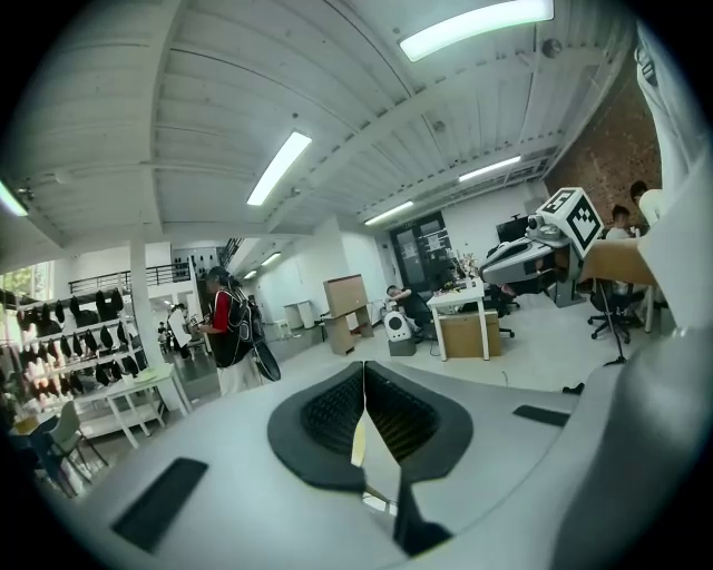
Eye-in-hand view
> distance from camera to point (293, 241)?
Estimated at 469 centimetres.
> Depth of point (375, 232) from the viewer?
It's 494 centimetres away.
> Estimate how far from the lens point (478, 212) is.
I'd estimate 389 centimetres.
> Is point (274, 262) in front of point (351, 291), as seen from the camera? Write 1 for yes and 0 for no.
0
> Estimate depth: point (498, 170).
That's 263 centimetres.
